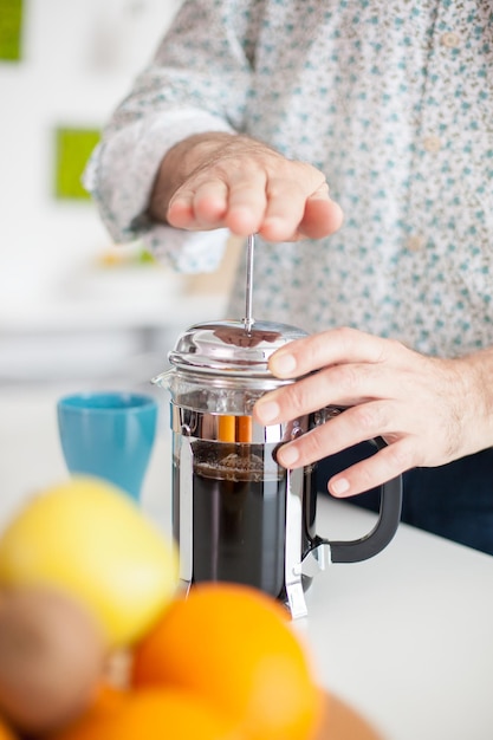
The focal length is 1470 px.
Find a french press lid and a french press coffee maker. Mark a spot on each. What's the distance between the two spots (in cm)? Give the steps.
French press lid: at (232, 348), depth ≈ 102.8 cm
French press coffee maker: at (245, 468), depth ≈ 104.2 cm
Offset across the image ≈ 8.6 cm
Depth offset = 104.2 − 102.8 = 1.4 cm
Distance = √(offset across the image² + depth offset²) = √(8.6² + 1.4²) = 8.7 cm
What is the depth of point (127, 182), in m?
1.477
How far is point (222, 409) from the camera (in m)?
1.040
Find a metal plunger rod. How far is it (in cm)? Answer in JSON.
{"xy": [248, 284], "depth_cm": 106.3}
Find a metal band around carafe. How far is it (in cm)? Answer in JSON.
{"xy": [226, 427], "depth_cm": 104.0}
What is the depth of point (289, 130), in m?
1.500
